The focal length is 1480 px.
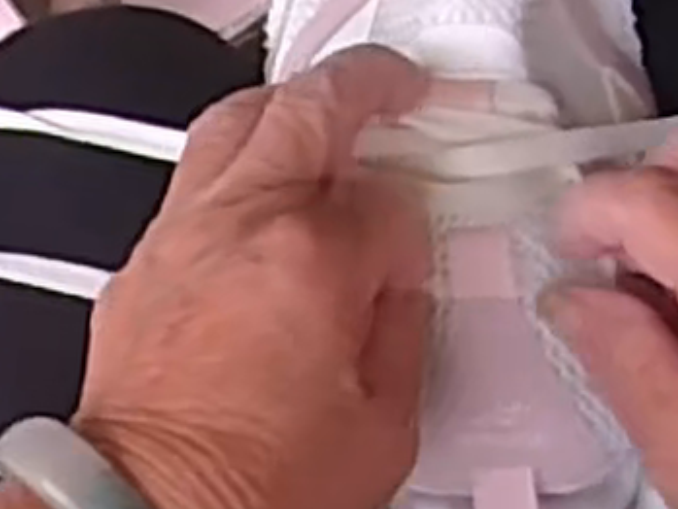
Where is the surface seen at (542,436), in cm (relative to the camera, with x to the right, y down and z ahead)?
(4.9, 4.4, 35.1)

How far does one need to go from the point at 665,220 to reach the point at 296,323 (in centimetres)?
7.8

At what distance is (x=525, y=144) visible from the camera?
0.36 meters

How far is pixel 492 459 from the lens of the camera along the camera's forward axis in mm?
353

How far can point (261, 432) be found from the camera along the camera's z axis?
11.28 inches

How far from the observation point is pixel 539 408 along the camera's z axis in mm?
351

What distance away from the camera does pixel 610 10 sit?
40.4cm

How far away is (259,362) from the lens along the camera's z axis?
0.29m

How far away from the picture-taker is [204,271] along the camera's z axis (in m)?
0.30

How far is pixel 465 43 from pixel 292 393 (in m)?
0.12

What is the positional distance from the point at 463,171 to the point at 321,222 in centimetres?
6.7

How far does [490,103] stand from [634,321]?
0.07m

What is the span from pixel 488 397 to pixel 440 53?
0.09 metres

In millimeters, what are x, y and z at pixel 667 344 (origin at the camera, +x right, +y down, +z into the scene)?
(71, 19, 313)

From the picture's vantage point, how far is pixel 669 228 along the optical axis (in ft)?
0.97

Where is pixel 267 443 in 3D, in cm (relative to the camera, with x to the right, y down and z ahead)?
(-1.4, 3.6, 28.6)

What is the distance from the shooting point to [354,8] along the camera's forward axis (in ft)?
1.30
